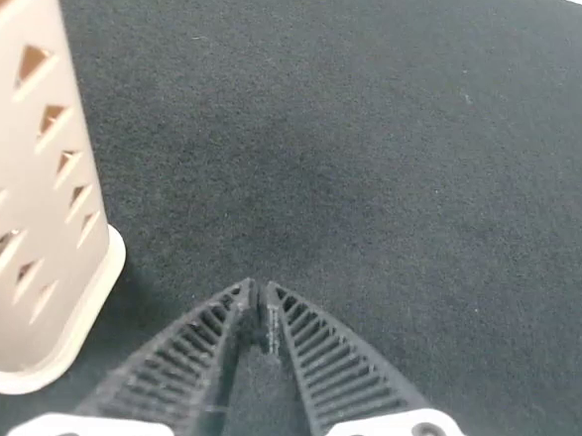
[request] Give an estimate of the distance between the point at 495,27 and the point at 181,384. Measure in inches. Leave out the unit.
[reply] 15.0
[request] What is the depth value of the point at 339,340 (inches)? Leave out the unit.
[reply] 4.2
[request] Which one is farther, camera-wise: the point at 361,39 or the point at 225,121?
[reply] point at 361,39
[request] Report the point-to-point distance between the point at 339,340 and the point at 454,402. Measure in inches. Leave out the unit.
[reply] 4.8
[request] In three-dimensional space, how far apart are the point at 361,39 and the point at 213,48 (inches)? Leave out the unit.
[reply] 4.2
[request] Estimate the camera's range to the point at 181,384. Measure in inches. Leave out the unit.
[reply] 3.6
